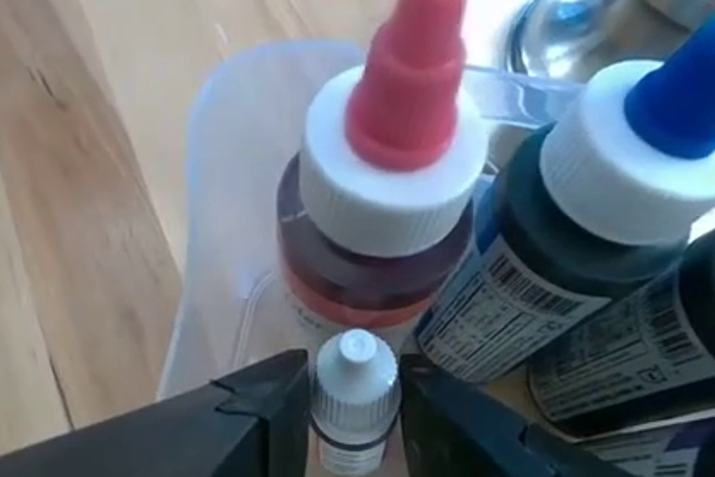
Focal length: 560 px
I want to know the distance between the gripper fingertips and the blue nozzle at x=708, y=93.
Roughly 2.8 in.
What does the arm have to do, in the gripper's frame, to bring its fingertips to the red nozzle at x=412, y=98?
I'd say 0.1 in right, 2.1 in up and 0.9 in back.
